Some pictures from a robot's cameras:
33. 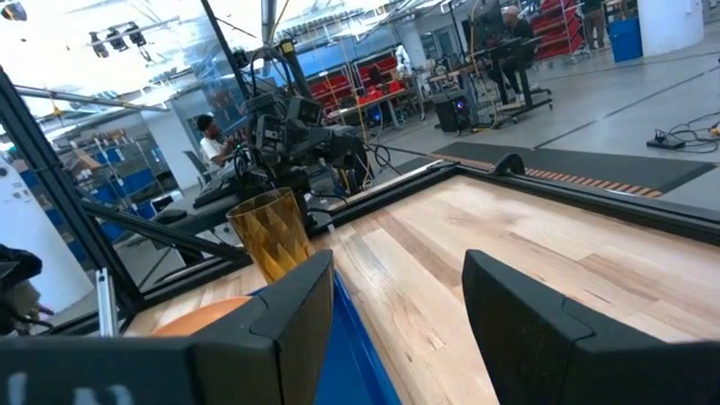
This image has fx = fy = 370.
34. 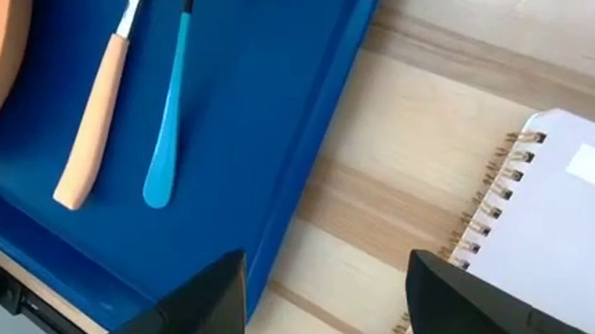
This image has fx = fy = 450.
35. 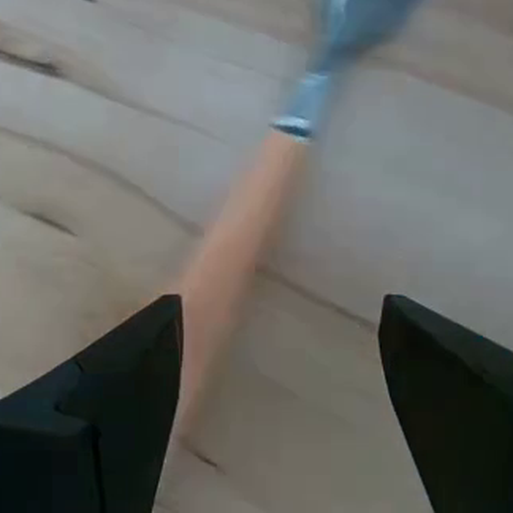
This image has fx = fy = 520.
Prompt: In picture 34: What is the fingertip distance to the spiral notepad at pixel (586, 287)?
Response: roughly 142 millimeters

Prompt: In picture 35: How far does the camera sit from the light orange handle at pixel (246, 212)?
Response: roughly 132 millimeters

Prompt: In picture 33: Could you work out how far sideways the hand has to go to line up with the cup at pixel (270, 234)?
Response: left by 125 millimeters

